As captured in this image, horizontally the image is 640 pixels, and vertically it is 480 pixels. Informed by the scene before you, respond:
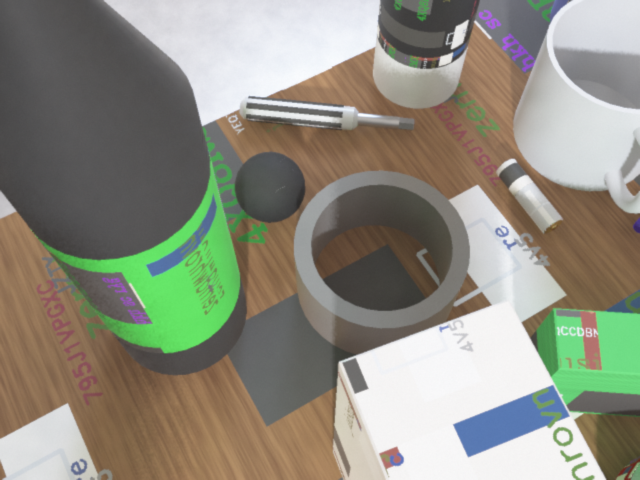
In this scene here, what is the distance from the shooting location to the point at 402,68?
449 mm

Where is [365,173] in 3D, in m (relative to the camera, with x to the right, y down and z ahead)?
(0.026, -0.038, 0.399)

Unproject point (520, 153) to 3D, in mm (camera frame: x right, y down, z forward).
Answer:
(132, -57, 462)

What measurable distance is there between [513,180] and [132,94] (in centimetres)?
28.4

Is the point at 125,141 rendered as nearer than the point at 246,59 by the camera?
Yes

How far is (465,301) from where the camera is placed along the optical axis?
1.360ft

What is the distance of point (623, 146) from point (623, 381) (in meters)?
0.145

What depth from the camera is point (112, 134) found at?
0.712ft

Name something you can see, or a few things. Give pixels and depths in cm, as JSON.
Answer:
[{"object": "battery", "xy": [529, 196], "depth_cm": 43.2}, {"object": "ball", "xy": [270, 187], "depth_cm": 40.4}]

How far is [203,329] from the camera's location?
350 millimetres

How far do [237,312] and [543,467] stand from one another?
0.202 metres

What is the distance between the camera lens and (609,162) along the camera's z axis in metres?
0.419

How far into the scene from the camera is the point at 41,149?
21.4cm

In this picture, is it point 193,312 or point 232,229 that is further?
point 232,229

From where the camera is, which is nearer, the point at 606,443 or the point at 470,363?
the point at 470,363

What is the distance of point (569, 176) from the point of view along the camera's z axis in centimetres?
44.0

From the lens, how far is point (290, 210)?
0.416 m

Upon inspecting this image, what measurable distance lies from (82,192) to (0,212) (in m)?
1.257
